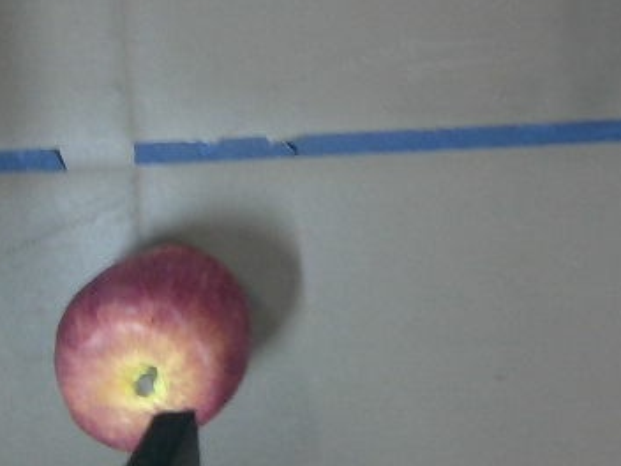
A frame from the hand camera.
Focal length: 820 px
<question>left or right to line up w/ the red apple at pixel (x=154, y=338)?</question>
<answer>left</answer>
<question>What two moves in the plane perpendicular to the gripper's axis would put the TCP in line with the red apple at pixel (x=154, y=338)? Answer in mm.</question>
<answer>left by 99, down by 35</answer>
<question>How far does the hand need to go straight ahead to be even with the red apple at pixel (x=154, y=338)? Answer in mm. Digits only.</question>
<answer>142</answer>
